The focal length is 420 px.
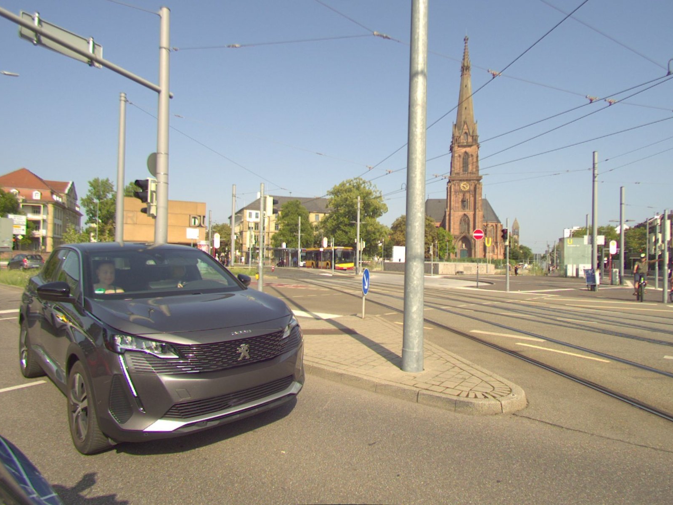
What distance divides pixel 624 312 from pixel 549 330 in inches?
236

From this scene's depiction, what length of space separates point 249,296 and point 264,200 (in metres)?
8.02

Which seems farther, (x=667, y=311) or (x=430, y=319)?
(x=667, y=311)

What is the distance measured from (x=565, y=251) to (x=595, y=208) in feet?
76.3

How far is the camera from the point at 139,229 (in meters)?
47.3

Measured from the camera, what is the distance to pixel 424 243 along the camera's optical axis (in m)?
4.91

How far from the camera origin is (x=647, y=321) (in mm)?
10706

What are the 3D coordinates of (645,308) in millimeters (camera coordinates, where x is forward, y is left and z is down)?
(14039, -10521, 1863)

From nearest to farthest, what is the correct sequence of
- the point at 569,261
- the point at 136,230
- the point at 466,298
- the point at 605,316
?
the point at 605,316 < the point at 466,298 < the point at 569,261 < the point at 136,230

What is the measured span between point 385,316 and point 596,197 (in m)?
18.7

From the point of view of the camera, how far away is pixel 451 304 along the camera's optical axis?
1424 centimetres

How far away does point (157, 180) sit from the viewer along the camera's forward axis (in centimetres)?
1009

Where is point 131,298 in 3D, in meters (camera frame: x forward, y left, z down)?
(5.90, 2.83, 0.61)

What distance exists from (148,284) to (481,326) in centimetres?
713

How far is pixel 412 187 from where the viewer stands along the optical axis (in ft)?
16.0

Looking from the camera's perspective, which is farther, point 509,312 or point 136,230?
point 136,230

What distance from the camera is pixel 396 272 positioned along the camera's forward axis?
56901 millimetres

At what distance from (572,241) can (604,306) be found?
33213 mm

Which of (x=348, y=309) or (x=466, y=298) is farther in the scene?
(x=466, y=298)

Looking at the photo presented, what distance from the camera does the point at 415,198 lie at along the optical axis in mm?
4872

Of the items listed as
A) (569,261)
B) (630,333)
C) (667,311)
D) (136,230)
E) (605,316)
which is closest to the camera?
(630,333)

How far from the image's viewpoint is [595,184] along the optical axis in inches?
922

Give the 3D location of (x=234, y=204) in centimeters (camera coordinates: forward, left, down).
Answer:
(3443, 833, -380)
